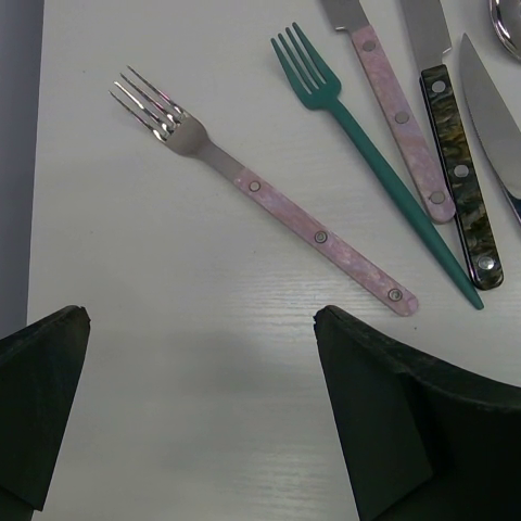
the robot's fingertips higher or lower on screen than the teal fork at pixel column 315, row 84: lower
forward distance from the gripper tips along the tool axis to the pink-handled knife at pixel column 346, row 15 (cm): 17.7
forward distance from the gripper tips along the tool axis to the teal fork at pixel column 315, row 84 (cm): 14.7
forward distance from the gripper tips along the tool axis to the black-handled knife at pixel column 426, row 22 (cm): 15.9
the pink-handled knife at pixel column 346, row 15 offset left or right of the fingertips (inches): 3.2 to the right
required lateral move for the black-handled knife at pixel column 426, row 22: right
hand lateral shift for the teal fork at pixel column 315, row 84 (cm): 6.2 to the right
